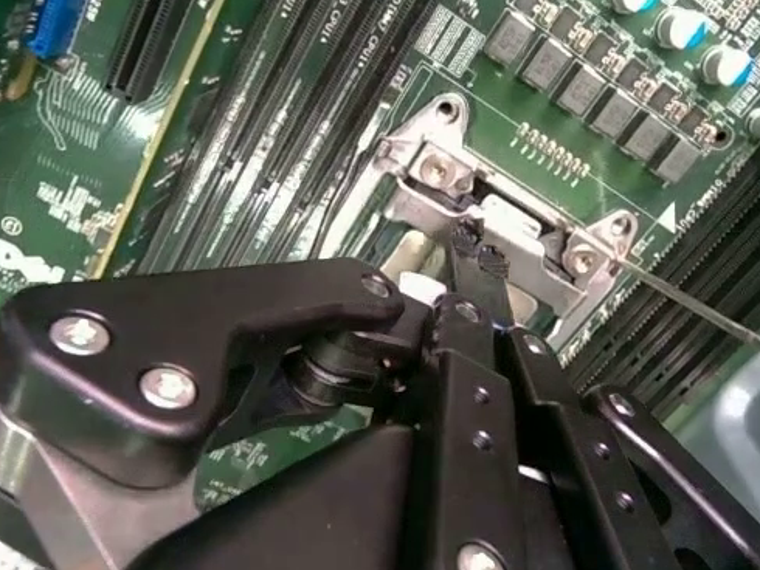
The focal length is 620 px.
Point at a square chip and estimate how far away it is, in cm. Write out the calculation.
Position in the image: (549, 62)
Edges: (532, 85), (562, 45)
Apparent span = sqrt((562 - 532)^2 + (85 - 45)^2) = 50 px
Physical span: about 1.1 cm
Depth = focal length * physical span / apparent span = 620 * 1.1 / 50 = 13.6 cm
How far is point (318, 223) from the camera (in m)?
0.16
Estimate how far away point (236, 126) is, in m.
0.15
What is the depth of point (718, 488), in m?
0.11
